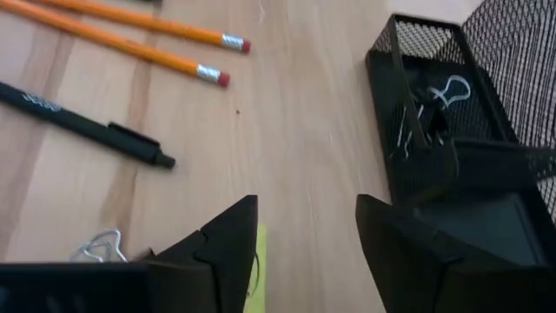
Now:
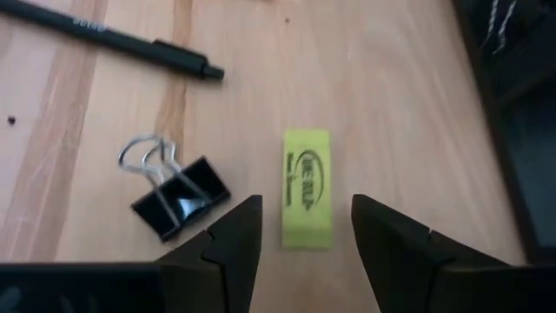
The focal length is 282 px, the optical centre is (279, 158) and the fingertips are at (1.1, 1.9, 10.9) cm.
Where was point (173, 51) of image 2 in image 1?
[127, 137]
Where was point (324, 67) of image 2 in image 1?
[267, 161]
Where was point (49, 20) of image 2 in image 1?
[1, 94]
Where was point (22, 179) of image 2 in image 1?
out of view
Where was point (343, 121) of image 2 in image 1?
[279, 214]
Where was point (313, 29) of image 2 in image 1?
[260, 124]
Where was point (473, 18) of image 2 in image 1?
[388, 130]
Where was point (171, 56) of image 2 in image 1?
[125, 143]
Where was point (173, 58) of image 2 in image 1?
[126, 145]
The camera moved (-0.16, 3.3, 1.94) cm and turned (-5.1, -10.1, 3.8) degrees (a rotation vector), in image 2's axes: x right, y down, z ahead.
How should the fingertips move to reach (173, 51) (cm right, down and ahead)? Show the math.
Same point in image 1: (127, 137)
Lens distortion: small
Without the rotation = (127, 137) rotated by (5.1, 10.1, -3.8) degrees = (183, 122)
Disparity in y = 122 - 51 = 71 px
Pixels from centre = 122 - 158 = -36 px
Depth = (focal length · move down - pixels from centre · move ahead) / disparity = (282 · 3.3 - (-36) · 1.94) / 71 = (930.6 - (-69.84)) / 71 = 1000.44 / 71 = 14.1 cm
Right of the camera = (x - centre x) · depth / focal length = (173 - 279) · 14.1 / 282 = -5.3 cm
Down from the camera = (y - centre y) · depth / focal length = (51 - 158) · 14.1 / 282 = -5.4 cm
From the fingertips = (right, down, depth) - fingertips = (-5.3, -5.4, 14.1) - (1.1, 1.9, 10.9) = (-6.4, -7.3, 3.2) cm
Between the fingers? no
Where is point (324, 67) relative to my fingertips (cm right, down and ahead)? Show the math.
Same point in image 1: (267, 161)
Lens distortion: small
Without the rotation = (267, 161) rotated by (5.1, 10.1, -3.8) degrees = (316, 135)
Disparity in y = 135 - 67 = 68 px
Pixels from centre = 135 - 158 = -23 px
Depth = (focal length · move down - pixels from centre · move ahead) / disparity = (282 · 3.3 - (-23) · 1.94) / 68 = (930.6 - (-44.62)) / 68 = 975.22 / 68 = 14.3 cm
Right of the camera = (x - centre x) · depth / focal length = (324 - 279) · 14.3 / 282 = 2.3 cm
Down from the camera = (y - centre y) · depth / focal length = (67 - 158) · 14.3 / 282 = -4.6 cm
From the fingertips = (right, down, depth) - fingertips = (2.3, -4.6, 14.3) - (1.1, 1.9, 10.9) = (1.2, -6.5, 3.4) cm
Between the fingers? no
